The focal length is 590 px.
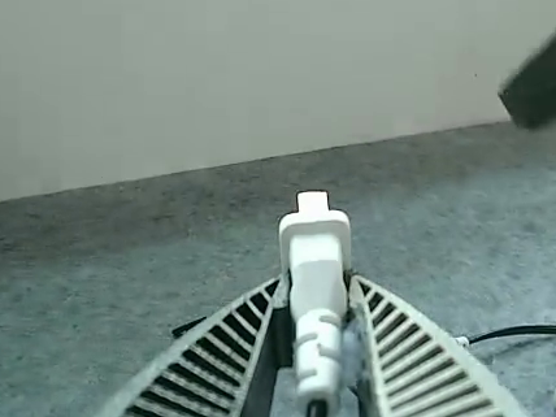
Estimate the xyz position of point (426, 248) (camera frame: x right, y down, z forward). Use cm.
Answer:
(11.6, 3.2, 45.0)

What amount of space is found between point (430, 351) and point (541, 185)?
490 millimetres

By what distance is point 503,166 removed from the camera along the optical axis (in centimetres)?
57.0

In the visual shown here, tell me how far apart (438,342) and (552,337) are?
0.958 feet

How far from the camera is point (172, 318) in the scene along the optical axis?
39.2 centimetres

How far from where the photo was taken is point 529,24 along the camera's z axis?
566mm

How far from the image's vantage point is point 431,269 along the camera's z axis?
0.425 meters

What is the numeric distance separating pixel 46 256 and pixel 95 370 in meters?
0.138

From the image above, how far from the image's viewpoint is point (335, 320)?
0.119 meters

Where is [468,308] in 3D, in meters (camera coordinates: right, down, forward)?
(0.126, 0.067, 0.381)

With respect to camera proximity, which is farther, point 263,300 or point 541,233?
point 541,233

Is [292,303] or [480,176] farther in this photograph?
[480,176]

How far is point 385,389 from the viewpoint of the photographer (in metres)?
0.094

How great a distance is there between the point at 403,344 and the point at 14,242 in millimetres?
434

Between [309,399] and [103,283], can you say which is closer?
[309,399]

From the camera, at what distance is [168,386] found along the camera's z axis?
0.320 ft

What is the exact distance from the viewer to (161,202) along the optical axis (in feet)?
1.711

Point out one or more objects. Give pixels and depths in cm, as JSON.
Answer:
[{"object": "two-prong plug", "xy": [313, 257], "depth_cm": 12.8}]
